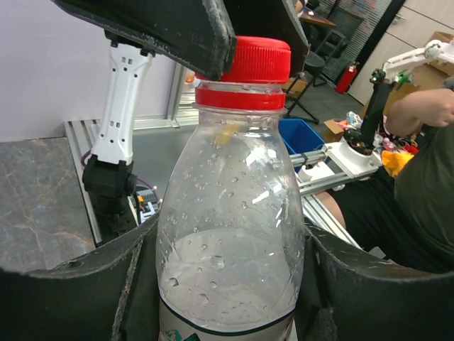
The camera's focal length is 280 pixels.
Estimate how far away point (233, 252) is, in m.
0.086
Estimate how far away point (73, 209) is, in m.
0.559
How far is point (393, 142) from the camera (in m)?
2.267
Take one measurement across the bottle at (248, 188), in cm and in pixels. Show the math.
True size ~ 4.7 cm
Opposite edges: (167, 188), (298, 188)
Size in pixels = 298 - 167 = 131 px
